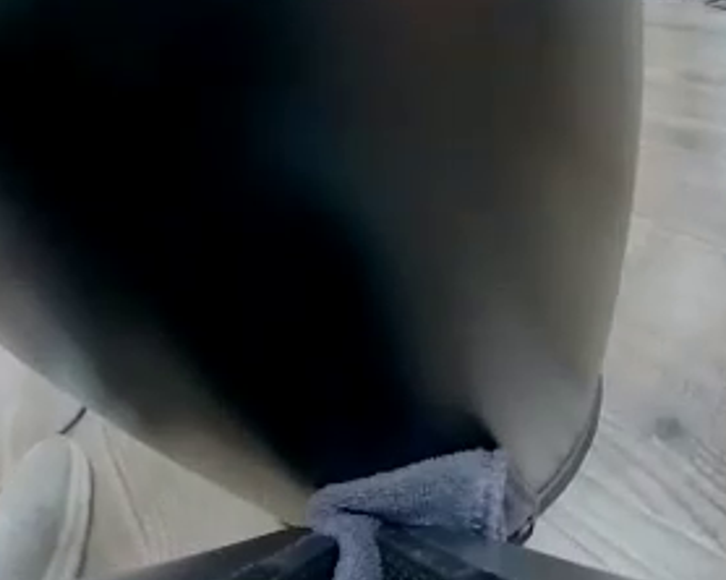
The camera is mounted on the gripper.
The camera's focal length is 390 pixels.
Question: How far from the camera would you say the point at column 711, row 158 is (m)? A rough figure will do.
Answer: Approx. 0.28 meters.

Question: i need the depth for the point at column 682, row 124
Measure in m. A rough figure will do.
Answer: Approx. 0.33 meters.

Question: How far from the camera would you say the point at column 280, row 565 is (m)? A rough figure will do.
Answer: Approx. 0.08 meters.

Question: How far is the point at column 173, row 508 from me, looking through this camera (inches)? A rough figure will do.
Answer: Approx. 9 inches.

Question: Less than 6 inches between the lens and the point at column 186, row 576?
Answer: Yep.

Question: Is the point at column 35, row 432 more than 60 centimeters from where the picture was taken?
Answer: Nope.

